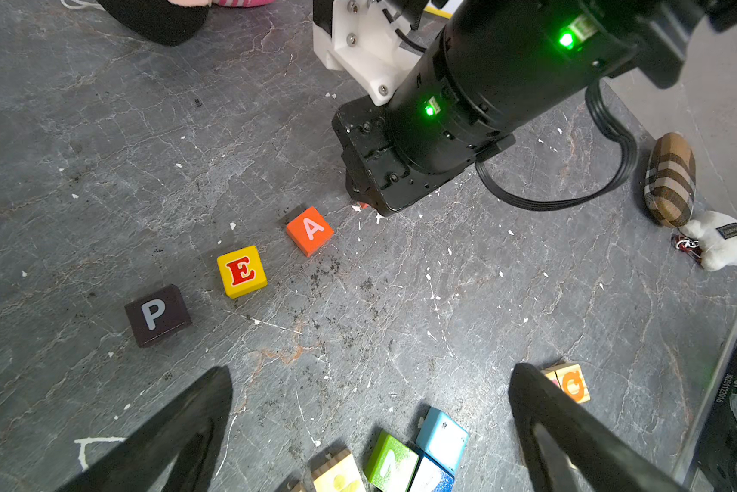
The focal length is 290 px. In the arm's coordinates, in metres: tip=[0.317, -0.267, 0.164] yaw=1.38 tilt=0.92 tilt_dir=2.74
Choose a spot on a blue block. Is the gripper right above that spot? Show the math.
Blue block: pixel (442, 440)
Spot straight below the gripper: (321, 371)
Offset right in the picture ≈ 0.092 m
Offset up in the picture ≈ -0.045 m
Picture right, in the arm's axes = (cos(yaw), sin(yaw)) = (cos(1.38), sin(1.38)) = (0.190, 0.982)
Picture up, in the arm's axes = (-sin(yaw), cos(yaw)) = (-0.982, 0.190)
Move = offset right × picture right + offset up × picture up = 0.092 × (0.190, 0.982) + (-0.045) × (-0.982, 0.190) = (0.062, 0.082) m
Goal = tip + move = (0.317, -0.267) + (0.062, 0.082) = (0.379, -0.185) m
Distance to move = √(0.062² + 0.082²) = 0.103 m
Lined up (within 0.02 m)? 0.103 ≥ 0.02, so no
